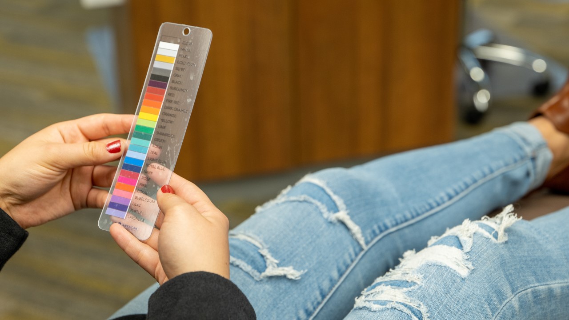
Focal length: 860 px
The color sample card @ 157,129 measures 4.4 centimetres across.
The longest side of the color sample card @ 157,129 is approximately 18.5 centimetres.
